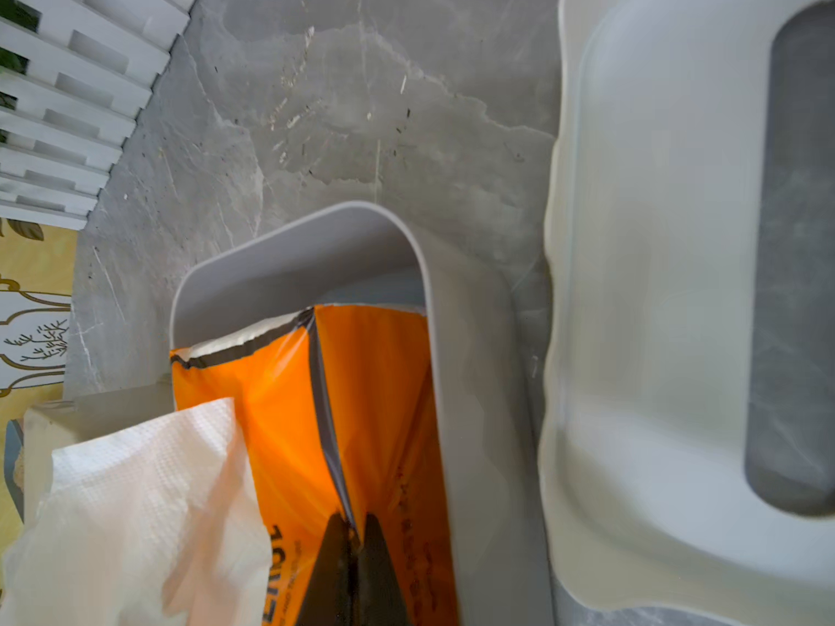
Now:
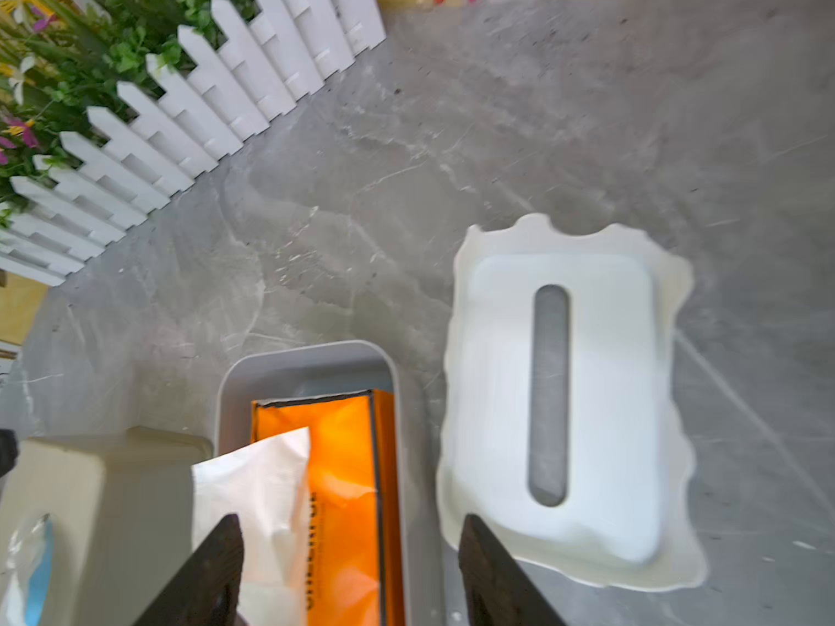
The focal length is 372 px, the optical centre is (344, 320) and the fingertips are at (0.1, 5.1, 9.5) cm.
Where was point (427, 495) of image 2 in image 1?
[524, 487]
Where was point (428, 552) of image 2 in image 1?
[530, 595]
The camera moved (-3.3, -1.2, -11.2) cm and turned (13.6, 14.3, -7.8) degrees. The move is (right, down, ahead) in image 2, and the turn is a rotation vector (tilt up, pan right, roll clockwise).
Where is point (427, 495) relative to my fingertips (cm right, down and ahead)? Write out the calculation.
Match in image 1: (524, 487)
Lens distortion: small
Corrected for the turn = (524, 487) rotated by (-13.6, -14.3, 7.8) degrees = (407, 607)
Shift in y = 607 - 495 = 112 px
Pixels from centre = 607 - 320 = 287 px
Depth = (focal length × move down - pixels from centre × move ahead) / shift = (372 × (-1.2) - 287 × (-11.2)) / 112 = (-446.4 - (-3214.4)) / 112 = 2768 / 112 = 24.7 cm
Right of the camera ≈ 5.5 cm
Down from the camera ≈ 10.8 cm
Offset = (right, down, depth) - fingertips = (5.5, 10.8, 24.7) - (0.1, 5.1, 9.5) = (5.4, 5.7, 15.2) cm
Is that point where the fingertips would close? no
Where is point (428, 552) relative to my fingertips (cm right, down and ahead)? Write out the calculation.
Match in image 1: (530, 595)
Lens distortion: small
Corrected for the turn = (530, 595) rotated by (-13.6, -14.3, 7.8) degrees = (405, 750)
Shift in y = 750 - 552 = 198 px
Pixels from centre = 750 - 320 = 430 px
Depth = (focal length × move down - pixels from centre × move ahead) / shift = (372 × (-1.2) - 430 × (-11.2)) / 198 = (-446.4 - (-4816)) / 198 = 4369.6 / 198 = 22.1 cm
Right of the camera ≈ 4.9 cm
Down from the camera ≈ 12.9 cm
Offset = (right, down, depth) - fingertips = (4.9, 12.9, 22.1) - (0.1, 5.1, 9.5) = (4.8, 7.8, 12.6) cm
Is that point where the fingertips would close? no
